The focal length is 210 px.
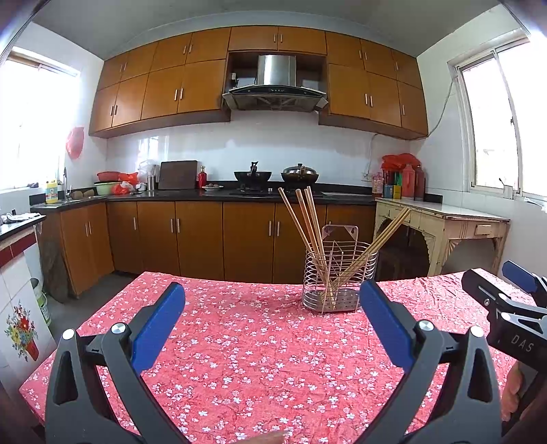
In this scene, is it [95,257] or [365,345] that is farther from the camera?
[95,257]

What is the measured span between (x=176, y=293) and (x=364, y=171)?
2.158 m

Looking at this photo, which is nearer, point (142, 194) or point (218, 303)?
point (218, 303)

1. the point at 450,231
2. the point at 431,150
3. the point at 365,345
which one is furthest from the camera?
the point at 431,150

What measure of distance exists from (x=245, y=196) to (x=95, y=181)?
1853mm

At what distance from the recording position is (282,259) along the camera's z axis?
152.4cm

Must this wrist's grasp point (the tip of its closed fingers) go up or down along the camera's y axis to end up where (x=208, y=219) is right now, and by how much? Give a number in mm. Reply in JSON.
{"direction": "up", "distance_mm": 54}

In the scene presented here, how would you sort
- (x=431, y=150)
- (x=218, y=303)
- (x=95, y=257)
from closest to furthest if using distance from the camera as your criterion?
(x=218, y=303), (x=95, y=257), (x=431, y=150)

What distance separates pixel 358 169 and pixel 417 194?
64.5 centimetres

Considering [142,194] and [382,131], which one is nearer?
[142,194]

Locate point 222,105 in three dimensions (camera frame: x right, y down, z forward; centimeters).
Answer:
(-41.3, -94.8, 149.3)

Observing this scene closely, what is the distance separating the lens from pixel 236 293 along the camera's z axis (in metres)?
0.445

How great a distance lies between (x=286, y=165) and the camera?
1923mm

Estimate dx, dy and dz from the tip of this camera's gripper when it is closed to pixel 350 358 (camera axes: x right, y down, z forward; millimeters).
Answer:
(117, 170, 123)

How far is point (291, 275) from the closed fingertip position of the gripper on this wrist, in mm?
1478

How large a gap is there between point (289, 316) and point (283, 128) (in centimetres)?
182.9

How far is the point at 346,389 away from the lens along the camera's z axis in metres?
0.195

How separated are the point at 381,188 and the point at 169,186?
2.068 meters

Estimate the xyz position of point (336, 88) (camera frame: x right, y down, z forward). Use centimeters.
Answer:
(52.9, -111.9, 145.1)

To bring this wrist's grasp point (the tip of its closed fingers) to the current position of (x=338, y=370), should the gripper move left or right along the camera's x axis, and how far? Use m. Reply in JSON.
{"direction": "right", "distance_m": 0.093}

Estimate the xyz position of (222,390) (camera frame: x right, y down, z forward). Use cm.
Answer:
(-6.3, 21.0, 19.5)

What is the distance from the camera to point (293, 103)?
1.611 m

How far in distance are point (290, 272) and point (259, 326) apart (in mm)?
1238

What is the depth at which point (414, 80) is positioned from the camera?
4.638 ft

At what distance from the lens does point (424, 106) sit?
1468 mm

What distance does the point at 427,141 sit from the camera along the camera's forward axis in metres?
1.567

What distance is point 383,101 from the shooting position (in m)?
1.473
